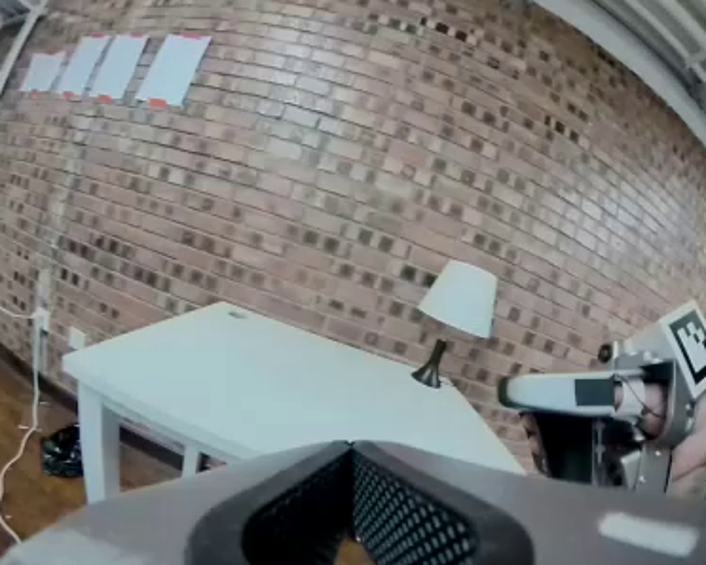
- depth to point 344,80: 92.0 cm
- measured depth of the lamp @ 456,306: 78.5 cm
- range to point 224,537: 4.3 cm
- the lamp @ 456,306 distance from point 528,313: 29.6 cm
